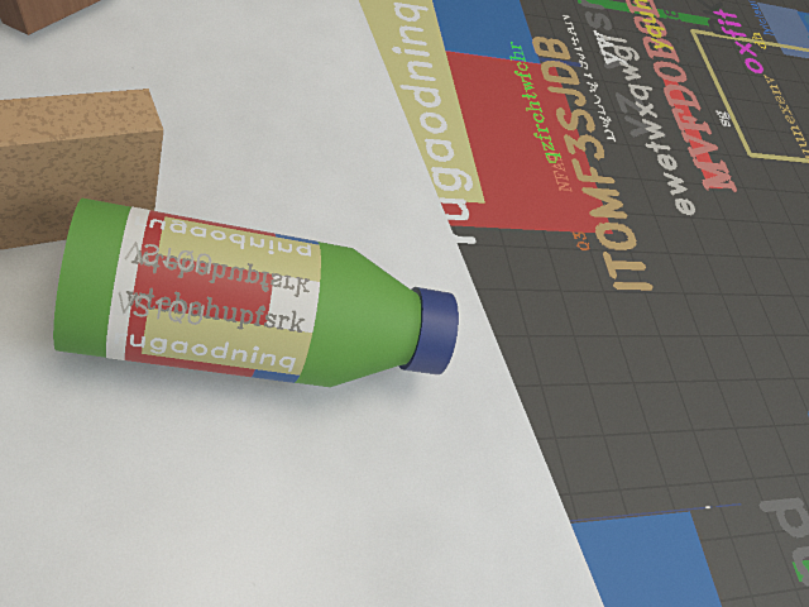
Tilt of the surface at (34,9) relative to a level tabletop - 70 degrees
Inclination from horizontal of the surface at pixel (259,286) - 17 degrees
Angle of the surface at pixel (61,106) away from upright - 90 degrees
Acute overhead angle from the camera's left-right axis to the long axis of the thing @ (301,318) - 0 degrees
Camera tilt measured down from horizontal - 54 degrees
